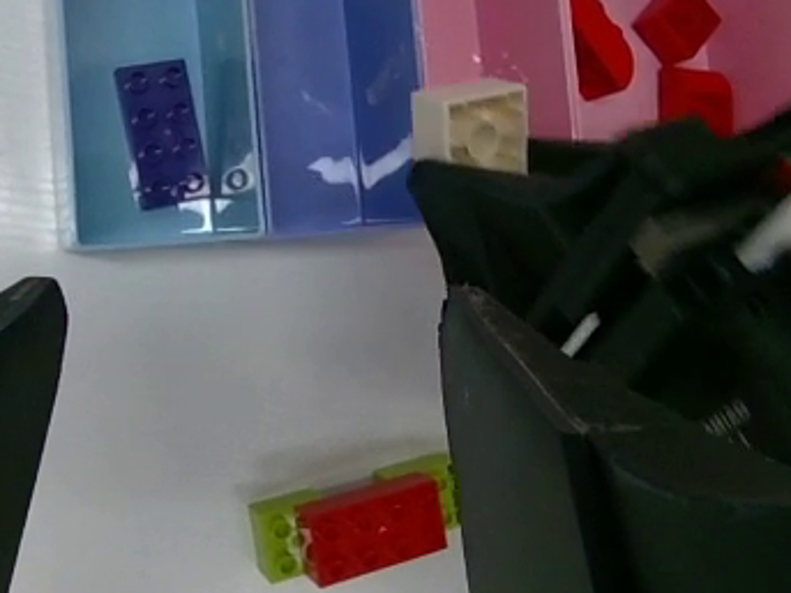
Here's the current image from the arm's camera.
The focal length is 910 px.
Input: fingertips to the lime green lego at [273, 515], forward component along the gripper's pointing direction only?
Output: 0.065 m from the fingertips.
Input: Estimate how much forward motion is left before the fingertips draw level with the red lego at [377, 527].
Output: 0.060 m along the approach axis.
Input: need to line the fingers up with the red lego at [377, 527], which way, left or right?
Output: Looks like right.
